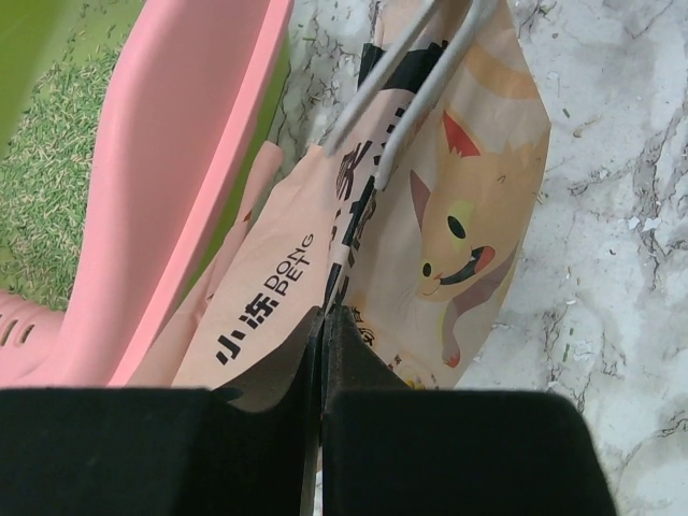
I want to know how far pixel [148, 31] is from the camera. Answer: Roughly 191 millimeters
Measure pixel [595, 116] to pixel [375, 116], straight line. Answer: Roughly 225 millimeters
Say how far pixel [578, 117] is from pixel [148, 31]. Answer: Roughly 272 millimeters
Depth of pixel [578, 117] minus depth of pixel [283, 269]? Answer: Roughly 118 millimeters
